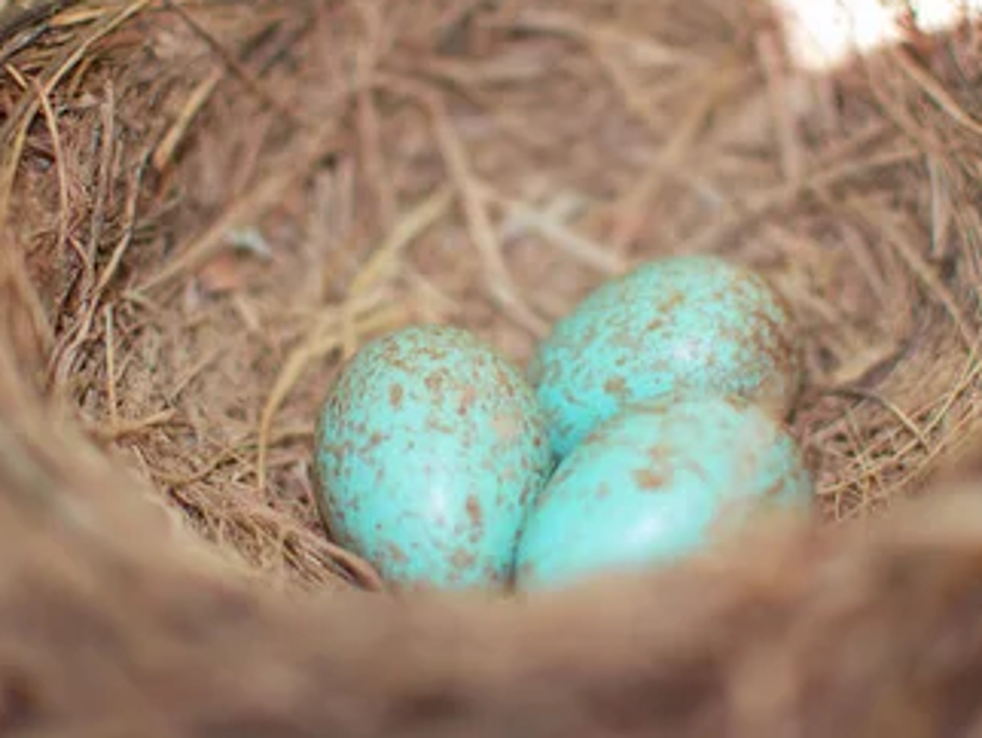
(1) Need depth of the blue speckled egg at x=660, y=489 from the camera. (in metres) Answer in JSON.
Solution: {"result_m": 0.161}
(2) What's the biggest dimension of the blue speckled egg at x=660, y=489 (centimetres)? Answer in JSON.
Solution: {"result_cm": 2.8}
